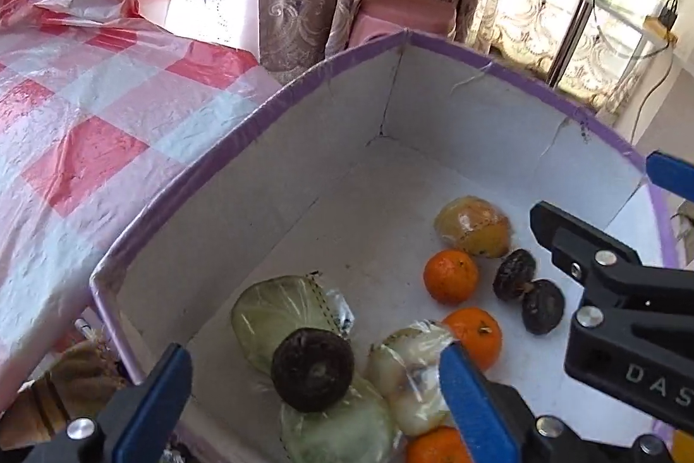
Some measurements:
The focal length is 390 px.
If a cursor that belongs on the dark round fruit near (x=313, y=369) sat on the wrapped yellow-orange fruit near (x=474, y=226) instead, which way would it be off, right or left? right
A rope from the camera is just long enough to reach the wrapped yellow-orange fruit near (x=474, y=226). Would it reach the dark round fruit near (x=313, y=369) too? yes
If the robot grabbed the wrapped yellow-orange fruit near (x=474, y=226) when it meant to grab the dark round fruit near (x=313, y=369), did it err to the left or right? right
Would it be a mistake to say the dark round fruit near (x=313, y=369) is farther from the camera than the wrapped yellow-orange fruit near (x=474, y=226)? yes
